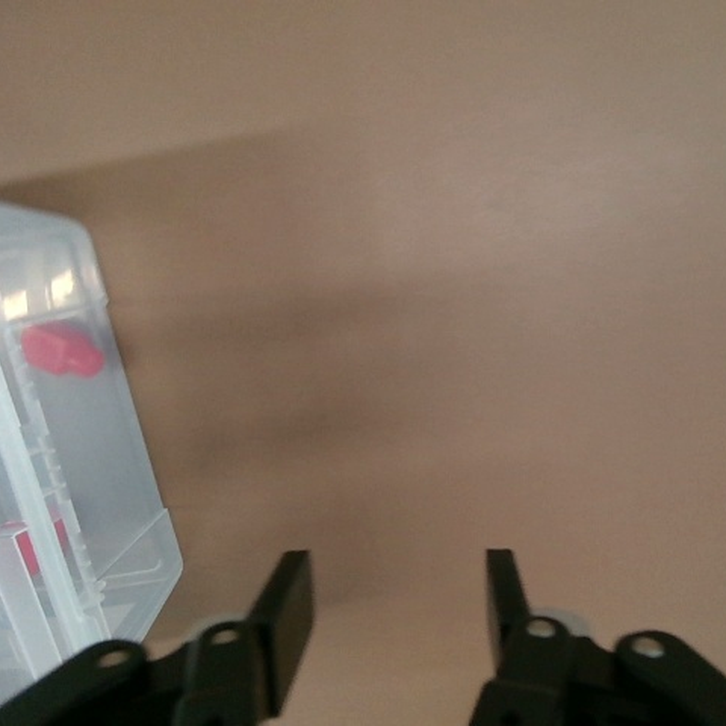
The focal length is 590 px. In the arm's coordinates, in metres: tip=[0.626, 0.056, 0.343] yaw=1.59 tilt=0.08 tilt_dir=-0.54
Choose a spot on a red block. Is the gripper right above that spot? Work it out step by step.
Red block: at (62, 353)
Spot straight below the gripper: (435, 364)
Offset right in the picture ≈ -0.288 m
Offset up in the picture ≈ 0.020 m
Picture right, in the arm's axes = (cos(yaw), sin(yaw)) = (cos(1.59), sin(1.59)) = (-0.019, 1.000)
Picture up, in the arm's axes = (-sin(yaw), cos(yaw)) = (-1.000, -0.019)
Move = offset right × picture right + offset up × picture up = -0.288 × (-0.019, 1.000) + 0.020 × (-1.000, -0.019) = (-0.015, -0.288) m
New position = tip + move = (0.626, 0.056) + (-0.015, -0.288) = (0.611, -0.232) m
Length of the move = √((-0.015)² + (-0.288)²) = 0.288 m
Lined up (within 0.02 m)? 0.288 ≥ 0.02, so no
